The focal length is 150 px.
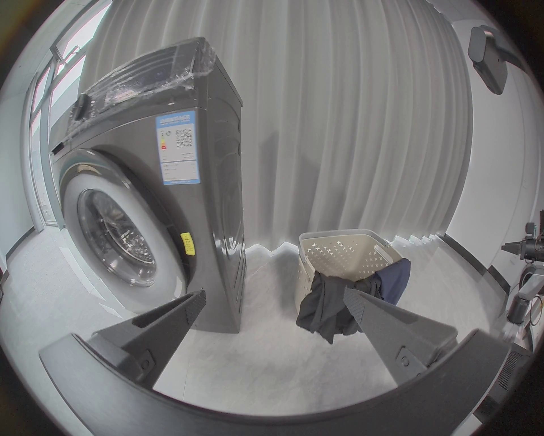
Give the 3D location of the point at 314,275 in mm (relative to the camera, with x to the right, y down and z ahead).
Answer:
(116, 155, 374)

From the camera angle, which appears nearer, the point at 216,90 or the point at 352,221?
the point at 216,90

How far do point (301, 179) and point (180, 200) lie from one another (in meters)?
0.706

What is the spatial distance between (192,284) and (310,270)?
32.4 cm

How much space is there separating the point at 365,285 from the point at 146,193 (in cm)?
57.0

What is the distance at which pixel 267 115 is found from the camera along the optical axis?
63.4 centimetres

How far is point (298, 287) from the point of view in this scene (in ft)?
1.899

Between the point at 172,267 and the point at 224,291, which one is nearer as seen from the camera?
the point at 172,267

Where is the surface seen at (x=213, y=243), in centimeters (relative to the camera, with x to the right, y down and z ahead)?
(-11.4, 5.0, 27.5)

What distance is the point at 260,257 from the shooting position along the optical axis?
939 mm

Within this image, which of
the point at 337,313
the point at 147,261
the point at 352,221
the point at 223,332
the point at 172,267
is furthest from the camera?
the point at 352,221

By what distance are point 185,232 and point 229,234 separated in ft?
0.472

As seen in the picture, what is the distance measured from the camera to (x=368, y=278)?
0.394 metres

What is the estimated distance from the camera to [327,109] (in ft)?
1.928

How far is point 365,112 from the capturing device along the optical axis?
0.598 metres

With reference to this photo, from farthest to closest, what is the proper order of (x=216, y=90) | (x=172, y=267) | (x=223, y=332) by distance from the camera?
(x=223, y=332), (x=172, y=267), (x=216, y=90)

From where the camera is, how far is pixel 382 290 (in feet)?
1.219

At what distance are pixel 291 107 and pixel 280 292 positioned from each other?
0.925 meters

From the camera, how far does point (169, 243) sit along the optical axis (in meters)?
0.227

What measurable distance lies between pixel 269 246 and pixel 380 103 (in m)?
1.117

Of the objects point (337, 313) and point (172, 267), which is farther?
point (337, 313)

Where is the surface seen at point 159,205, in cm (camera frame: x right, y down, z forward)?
(-20.0, -2.3, 22.6)

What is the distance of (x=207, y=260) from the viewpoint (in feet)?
0.958
